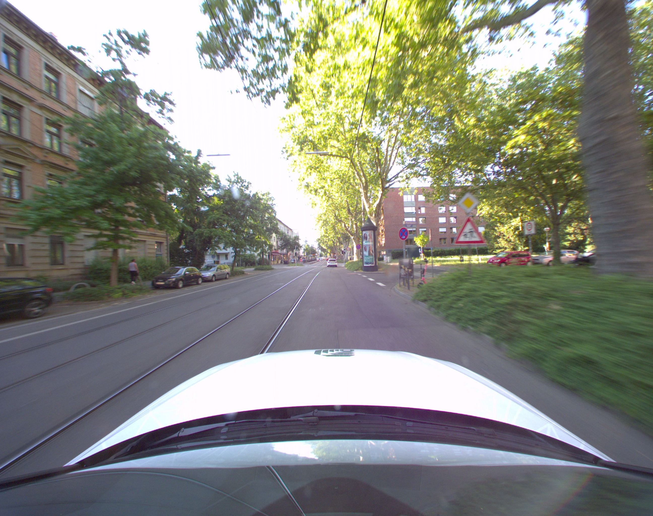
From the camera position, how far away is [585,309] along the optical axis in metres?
3.32

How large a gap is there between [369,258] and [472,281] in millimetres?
17962

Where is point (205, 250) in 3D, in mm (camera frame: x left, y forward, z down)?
(16112, 31329, -761)

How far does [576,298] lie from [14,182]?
2361 cm

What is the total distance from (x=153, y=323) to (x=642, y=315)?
8.80m

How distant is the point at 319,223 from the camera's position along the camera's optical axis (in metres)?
42.4

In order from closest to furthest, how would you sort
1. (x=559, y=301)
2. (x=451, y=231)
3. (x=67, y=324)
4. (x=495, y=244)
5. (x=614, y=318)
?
(x=614, y=318) → (x=559, y=301) → (x=67, y=324) → (x=495, y=244) → (x=451, y=231)

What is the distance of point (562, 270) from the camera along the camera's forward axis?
546cm

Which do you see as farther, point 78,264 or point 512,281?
point 78,264

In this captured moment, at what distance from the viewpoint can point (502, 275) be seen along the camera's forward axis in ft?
16.1

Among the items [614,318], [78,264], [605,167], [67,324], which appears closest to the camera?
[614,318]

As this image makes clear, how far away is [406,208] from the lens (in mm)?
69536

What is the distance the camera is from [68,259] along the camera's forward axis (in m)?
15.7

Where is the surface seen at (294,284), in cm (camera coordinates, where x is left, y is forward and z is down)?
(218, 1476, 164)

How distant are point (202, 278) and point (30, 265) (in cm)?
876

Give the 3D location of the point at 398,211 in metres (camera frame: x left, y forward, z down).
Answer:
(-19.14, 69.31, -12.70)

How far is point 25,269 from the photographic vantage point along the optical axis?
13415 millimetres

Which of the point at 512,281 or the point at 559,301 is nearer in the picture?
the point at 559,301

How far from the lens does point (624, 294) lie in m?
3.35

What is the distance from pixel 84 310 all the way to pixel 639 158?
16.0 metres

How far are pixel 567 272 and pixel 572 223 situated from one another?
157 feet

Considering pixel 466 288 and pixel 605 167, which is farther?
pixel 466 288

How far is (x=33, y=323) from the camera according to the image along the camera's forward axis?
24.3 ft
